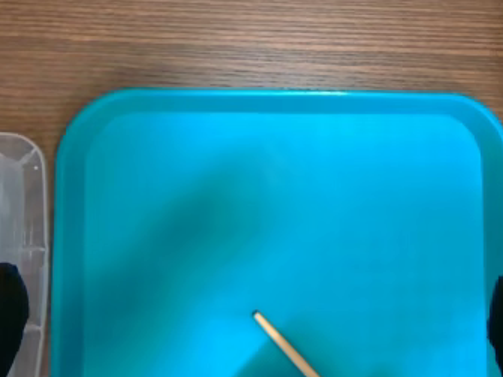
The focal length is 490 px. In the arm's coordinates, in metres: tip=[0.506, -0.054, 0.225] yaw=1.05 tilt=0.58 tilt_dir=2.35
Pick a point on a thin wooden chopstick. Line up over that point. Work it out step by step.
Thin wooden chopstick: at (277, 337)
Where the gripper would land: (196, 202)
Gap right in the picture ≈ 0.053 m
Gap up in the picture ≈ -0.086 m
Picture right, in the arm's axes = (cos(yaw), sin(yaw)) = (cos(1.05), sin(1.05)) = (0.498, 0.867)
Picture up, in the arm's axes = (-sin(yaw), cos(yaw)) = (-0.867, 0.498)
Move = gap right × picture right + gap up × picture up = 0.053 × (0.498, 0.867) + (-0.086) × (-0.867, 0.498) = (0.101, 0.003) m
Target = tip + move = (0.506, -0.054) + (0.101, 0.003) = (0.607, -0.051) m
Length of the move = √(0.101² + 0.003²) = 0.101 m
Lined up to begin with (within 0.02 m)? 0.101 ≥ 0.02, so no
